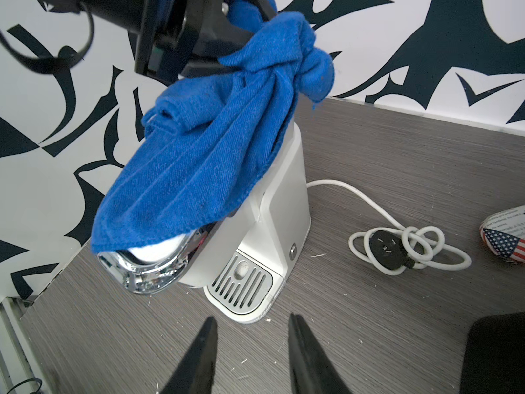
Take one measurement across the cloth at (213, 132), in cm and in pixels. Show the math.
Actual size ≈ 17.9 cm
Opposite edges: (122, 249), (304, 17)
Size in pixels = sqrt((304 - 122)^2 + (249 - 17)^2) = 295 px
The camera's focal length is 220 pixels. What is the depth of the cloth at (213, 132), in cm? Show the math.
Distance from the camera = focal length * actual size / size in pixels = 220 * 17.9 / 295 = 13.3 cm
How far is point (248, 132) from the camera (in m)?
0.142
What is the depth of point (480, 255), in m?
0.294
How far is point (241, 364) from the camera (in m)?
0.297
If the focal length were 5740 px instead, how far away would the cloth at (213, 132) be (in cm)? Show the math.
Distance from the camera = focal length * actual size / size in pixels = 5740 * 17.9 / 295 = 348.3 cm
